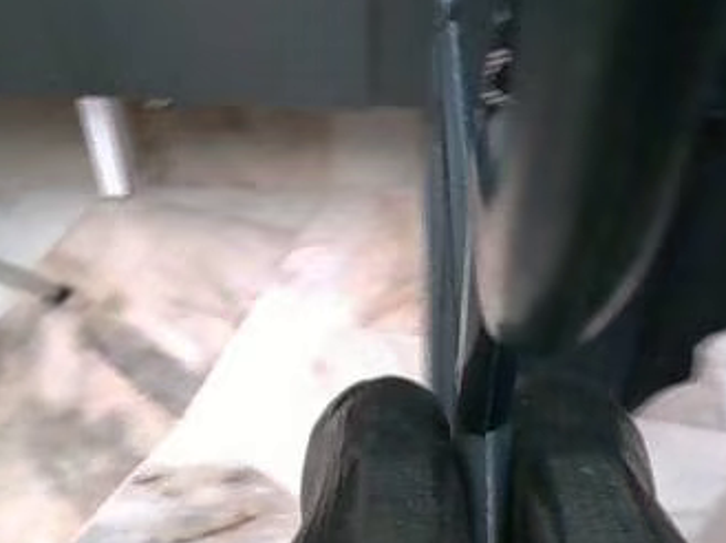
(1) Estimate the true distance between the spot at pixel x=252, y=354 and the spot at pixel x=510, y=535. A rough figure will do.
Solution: 1003 mm.
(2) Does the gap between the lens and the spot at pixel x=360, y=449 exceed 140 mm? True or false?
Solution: False.
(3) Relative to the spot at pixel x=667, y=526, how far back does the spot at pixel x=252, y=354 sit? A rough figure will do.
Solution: 994 mm.
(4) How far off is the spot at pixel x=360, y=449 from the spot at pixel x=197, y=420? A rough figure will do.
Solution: 944 mm.
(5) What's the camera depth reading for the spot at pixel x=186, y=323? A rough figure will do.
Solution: 1100 mm.
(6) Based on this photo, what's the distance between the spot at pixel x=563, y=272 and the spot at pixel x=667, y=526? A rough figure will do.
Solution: 22 mm.
